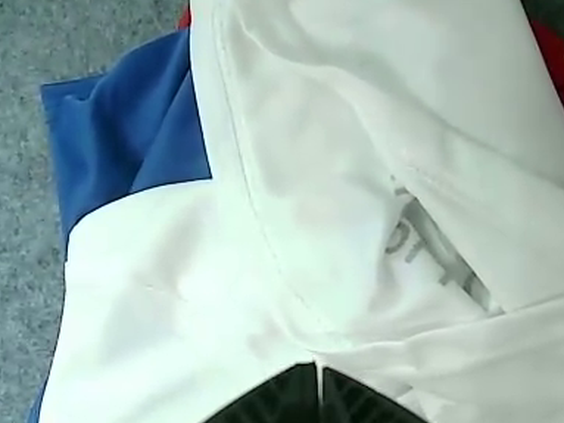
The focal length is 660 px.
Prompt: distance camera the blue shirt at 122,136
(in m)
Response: The blue shirt at 122,136 sits about 0.276m away.

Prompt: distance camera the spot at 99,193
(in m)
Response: The spot at 99,193 sits about 0.275m away.

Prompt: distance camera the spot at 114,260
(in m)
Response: The spot at 114,260 sits about 0.265m away.

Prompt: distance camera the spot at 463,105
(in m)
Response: The spot at 463,105 sits about 0.218m away.

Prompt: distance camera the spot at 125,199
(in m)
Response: The spot at 125,199 sits about 0.270m away.

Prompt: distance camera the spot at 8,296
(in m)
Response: The spot at 8,296 sits about 0.352m away.

